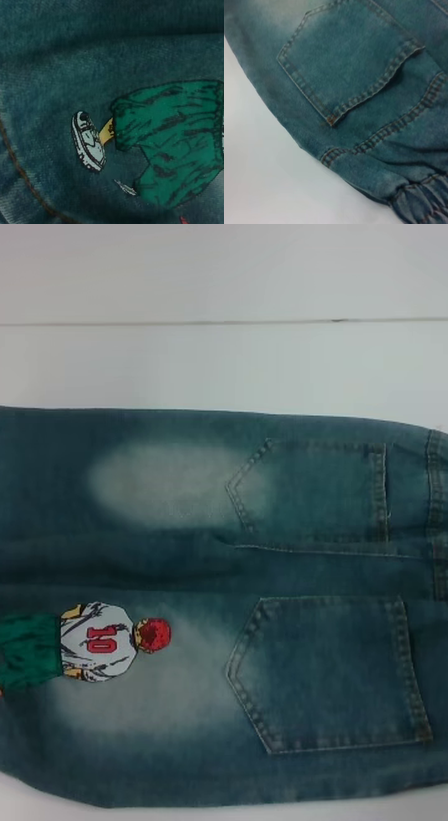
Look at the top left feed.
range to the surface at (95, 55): 18.5 centimetres
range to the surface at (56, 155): 19.0 centimetres
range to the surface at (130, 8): 19.3 centimetres
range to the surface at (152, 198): 21.5 centimetres
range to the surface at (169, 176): 21.9 centimetres
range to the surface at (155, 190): 21.6 centimetres
